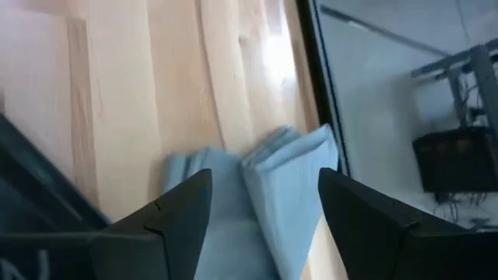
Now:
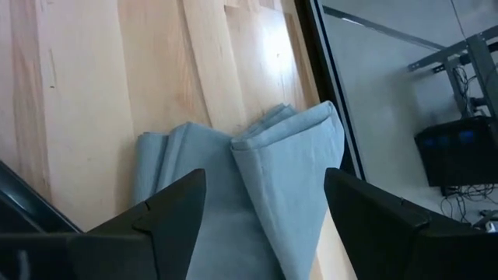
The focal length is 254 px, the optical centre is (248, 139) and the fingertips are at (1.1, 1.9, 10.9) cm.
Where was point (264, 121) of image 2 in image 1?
[269, 144]
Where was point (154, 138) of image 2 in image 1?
[179, 159]
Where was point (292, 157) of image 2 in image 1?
[293, 178]
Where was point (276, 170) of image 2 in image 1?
[278, 189]
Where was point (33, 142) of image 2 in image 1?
[86, 159]
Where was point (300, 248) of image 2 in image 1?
[294, 251]
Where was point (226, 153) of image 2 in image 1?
[237, 172]
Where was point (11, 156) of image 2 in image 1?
[69, 171]
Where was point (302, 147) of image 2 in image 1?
[301, 169]
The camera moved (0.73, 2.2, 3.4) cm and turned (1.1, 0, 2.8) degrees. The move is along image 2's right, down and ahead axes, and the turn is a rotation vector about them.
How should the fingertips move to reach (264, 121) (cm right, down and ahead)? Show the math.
Same point in image 1: (269, 144)
Lens distortion: small
Without the rotation = (269, 144) rotated by (-1.1, 0, -2.8) degrees = (269, 148)
Parallax in y = 148 - 121 = 27 px
Pixels from centre = 148 - 139 = 9 px
Depth = (focal length * move down - pixels from centre * move ahead) / parallax = (254 * 2.2 - 9 * 3.4) / 27 = (558.8 - 30.6) / 27 = 528.2 / 27 = 19.6 cm
Right of the camera = (x - centre x) * depth / focal length = (264 - 248) * 19.6 / 254 = 1.2 cm
Down from the camera = (y - centre y) * depth / focal length = (121 - 139) * 19.6 / 254 = -1.4 cm
Offset = (right, down, depth) - fingertips = (1.2, -1.4, 19.6) - (1.1, 1.9, 10.9) = (0.1, -3.3, 8.7) cm
Between the fingers? no
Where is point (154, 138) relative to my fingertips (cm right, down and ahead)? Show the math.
Same point in image 1: (179, 159)
Lens distortion: small
Without the rotation = (179, 159) rotated by (-1.1, 0, -2.8) degrees = (180, 167)
Parallax in y = 167 - 138 = 29 px
Pixels from centre = 167 - 139 = 28 px
Depth = (focal length * move down - pixels from centre * move ahead) / parallax = (254 * 2.2 - 28 * 3.4) / 29 = (558.8 - 95.2) / 29 = 463.6 / 29 = 16.0 cm
Right of the camera = (x - centre x) * depth / focal length = (154 - 248) * 16.0 / 254 = -5.9 cm
Down from the camera = (y - centre y) * depth / focal length = (138 - 139) * 16.0 / 254 = -0.1 cm
Offset = (right, down, depth) - fingertips = (-5.9, -0.1, 16.0) - (1.1, 1.9, 10.9) = (-7.0, -2.0, 5.1) cm
Between the fingers? no
